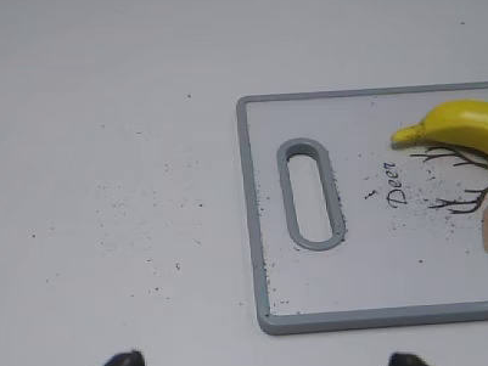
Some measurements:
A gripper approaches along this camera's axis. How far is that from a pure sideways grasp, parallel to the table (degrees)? 47°
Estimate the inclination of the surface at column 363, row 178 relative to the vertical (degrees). 89°
